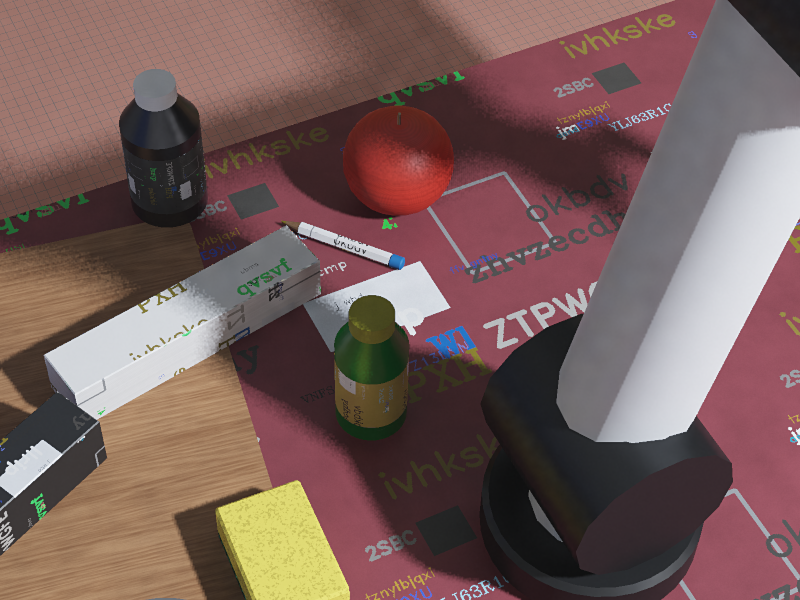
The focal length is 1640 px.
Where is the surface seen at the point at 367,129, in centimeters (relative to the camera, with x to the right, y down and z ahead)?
(-2.4, -12.5, 120.2)

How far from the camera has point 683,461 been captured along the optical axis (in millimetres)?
932

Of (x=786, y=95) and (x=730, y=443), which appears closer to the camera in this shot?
(x=786, y=95)

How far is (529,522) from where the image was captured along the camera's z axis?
3.393 feet

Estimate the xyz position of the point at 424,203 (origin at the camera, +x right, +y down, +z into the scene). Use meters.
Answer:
(0.018, -0.071, 1.213)

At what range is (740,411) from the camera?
3.724 feet

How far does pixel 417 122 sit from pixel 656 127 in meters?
0.221

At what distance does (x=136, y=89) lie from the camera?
3.784 ft

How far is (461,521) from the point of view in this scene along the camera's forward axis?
107.5 centimetres

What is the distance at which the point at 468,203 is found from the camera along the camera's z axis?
4.116 feet

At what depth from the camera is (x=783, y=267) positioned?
1220mm

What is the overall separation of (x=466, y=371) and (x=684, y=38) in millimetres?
402

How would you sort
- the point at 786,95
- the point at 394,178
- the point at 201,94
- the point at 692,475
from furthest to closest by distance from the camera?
the point at 201,94 → the point at 394,178 → the point at 692,475 → the point at 786,95

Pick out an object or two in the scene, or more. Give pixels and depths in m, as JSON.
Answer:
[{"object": "pencil", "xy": [347, 244], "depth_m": 1.214}]

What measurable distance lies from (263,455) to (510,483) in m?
0.172

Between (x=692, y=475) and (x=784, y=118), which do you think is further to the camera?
(x=692, y=475)

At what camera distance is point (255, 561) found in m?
1.014

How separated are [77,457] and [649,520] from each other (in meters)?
0.371
